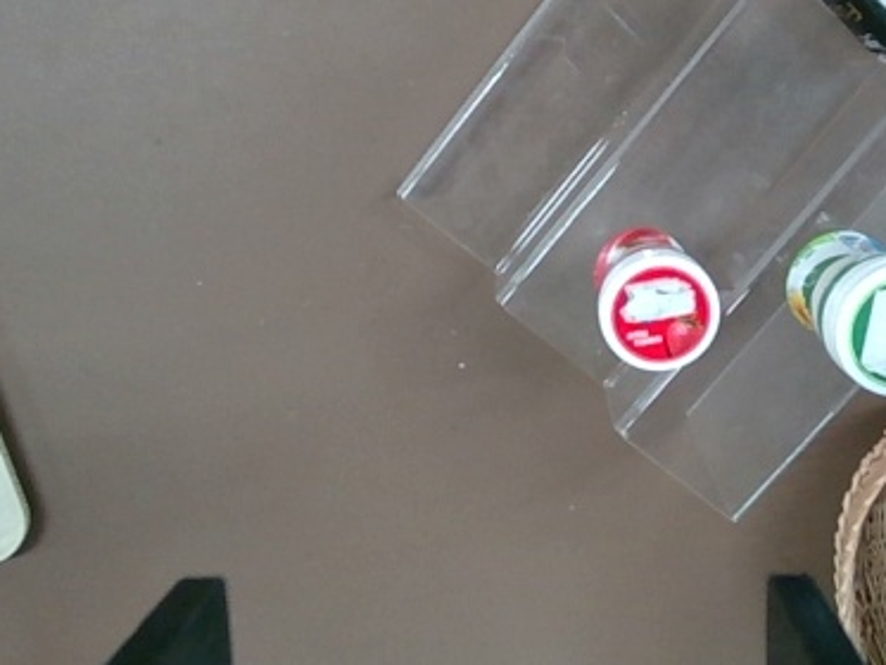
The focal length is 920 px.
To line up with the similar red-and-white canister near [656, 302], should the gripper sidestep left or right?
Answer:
right
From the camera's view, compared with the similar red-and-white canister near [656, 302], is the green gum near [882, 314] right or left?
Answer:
right
